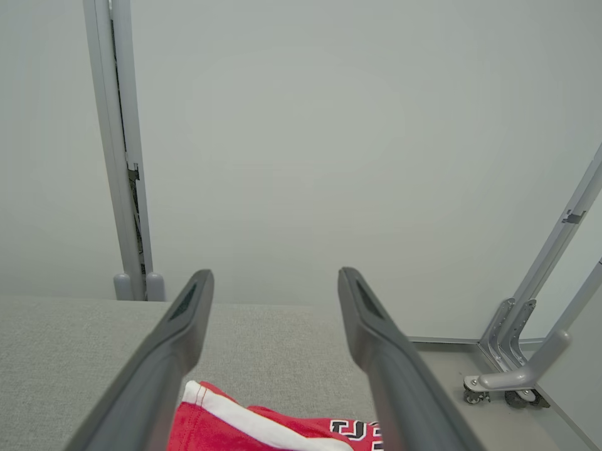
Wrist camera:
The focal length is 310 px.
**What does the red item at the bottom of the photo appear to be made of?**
It appears to be made of fabric.

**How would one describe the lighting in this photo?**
Even and somewhat muted.

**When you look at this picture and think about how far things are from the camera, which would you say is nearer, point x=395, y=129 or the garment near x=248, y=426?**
That's the garment near x=248, y=426.

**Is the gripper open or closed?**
The gripper is open, with a clear gap between its two fingers.

